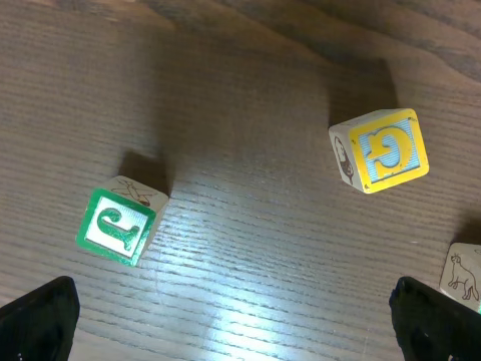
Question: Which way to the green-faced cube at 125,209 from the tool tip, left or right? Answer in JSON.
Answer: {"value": "left"}

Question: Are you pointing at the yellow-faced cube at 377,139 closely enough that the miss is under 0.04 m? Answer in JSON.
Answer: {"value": false}

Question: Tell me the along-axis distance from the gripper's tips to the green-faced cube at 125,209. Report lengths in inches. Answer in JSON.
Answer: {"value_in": 2}

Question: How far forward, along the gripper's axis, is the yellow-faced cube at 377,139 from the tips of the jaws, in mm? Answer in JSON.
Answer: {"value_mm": 61}

